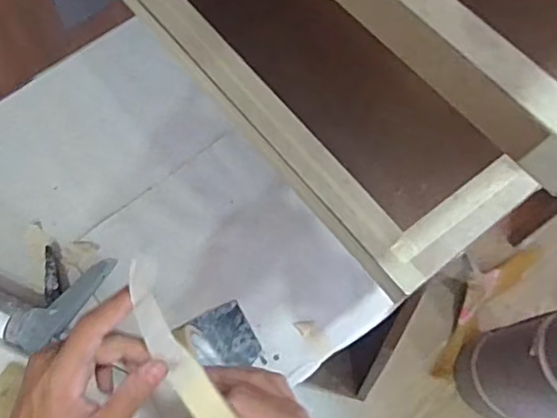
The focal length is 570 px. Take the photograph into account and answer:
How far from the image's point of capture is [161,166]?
855 mm

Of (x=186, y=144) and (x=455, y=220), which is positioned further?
(x=186, y=144)

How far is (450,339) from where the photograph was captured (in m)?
1.631

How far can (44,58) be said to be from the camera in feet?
2.810

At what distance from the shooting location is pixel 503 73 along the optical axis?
0.313 metres

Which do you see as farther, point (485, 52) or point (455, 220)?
point (455, 220)

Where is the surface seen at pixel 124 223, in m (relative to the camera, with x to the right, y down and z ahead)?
(-0.232, 0.020, 0.821)

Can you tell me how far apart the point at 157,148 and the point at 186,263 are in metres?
0.189

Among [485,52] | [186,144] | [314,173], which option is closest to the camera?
[485,52]

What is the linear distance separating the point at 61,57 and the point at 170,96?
194 mm

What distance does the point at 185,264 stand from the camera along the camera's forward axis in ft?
2.649

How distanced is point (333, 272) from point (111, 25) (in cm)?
52.0

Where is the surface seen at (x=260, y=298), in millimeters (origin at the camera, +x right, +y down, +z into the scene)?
(-32, 121, 798)

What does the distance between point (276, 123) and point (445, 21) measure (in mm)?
316

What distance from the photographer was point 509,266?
1.725 meters

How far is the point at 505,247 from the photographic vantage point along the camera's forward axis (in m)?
1.717

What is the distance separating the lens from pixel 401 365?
158.3 centimetres

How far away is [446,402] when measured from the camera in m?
1.588

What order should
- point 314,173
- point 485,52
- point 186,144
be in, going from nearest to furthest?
point 485,52
point 314,173
point 186,144

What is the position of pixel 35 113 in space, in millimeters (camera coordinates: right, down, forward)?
(-390, -153, 854)

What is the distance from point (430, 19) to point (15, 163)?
704 mm

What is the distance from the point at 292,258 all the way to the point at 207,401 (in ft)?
1.259

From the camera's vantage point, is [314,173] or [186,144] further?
[186,144]
